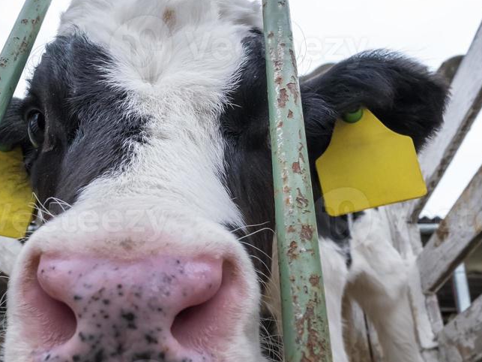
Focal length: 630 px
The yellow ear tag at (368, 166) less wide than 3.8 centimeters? Nope.
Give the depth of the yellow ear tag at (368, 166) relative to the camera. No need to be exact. 0.34 meters.
